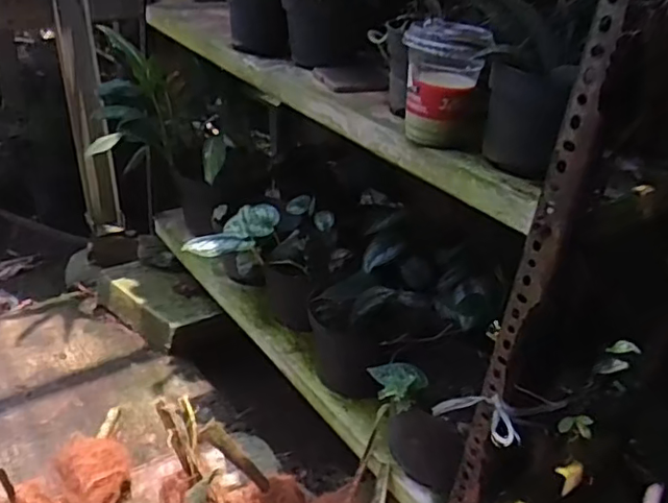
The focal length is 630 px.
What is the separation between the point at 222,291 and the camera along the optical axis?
122.0 cm

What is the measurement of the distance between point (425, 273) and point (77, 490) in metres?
0.60

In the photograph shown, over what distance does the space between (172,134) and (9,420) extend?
61.3 centimetres

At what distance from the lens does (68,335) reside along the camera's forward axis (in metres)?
1.26

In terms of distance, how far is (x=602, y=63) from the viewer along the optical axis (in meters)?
0.46

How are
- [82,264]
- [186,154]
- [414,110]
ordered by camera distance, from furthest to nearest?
1. [82,264]
2. [186,154]
3. [414,110]

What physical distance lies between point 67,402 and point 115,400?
8.1 centimetres

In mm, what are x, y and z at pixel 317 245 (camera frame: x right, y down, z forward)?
(-28, -10, 1051)

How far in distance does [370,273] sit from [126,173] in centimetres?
63.4

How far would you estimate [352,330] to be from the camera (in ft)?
3.10

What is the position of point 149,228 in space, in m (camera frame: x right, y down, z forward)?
(-0.414, -0.053, 1.399)

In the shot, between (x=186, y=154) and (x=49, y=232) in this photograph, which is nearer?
(x=186, y=154)

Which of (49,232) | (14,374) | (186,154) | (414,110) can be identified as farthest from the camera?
(49,232)

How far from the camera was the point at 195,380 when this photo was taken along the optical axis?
1.19 meters

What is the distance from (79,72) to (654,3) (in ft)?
4.08

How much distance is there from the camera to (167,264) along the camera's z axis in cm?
133.7

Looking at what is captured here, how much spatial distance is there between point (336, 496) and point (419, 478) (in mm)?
122

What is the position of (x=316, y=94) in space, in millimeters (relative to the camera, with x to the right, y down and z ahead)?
(-23, -202, 805)

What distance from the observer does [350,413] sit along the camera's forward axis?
3.031 feet

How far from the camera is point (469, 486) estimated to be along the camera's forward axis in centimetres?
70.6

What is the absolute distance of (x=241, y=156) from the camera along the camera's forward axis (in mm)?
1347

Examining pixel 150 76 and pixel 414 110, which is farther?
pixel 150 76

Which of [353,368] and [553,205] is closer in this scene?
[553,205]
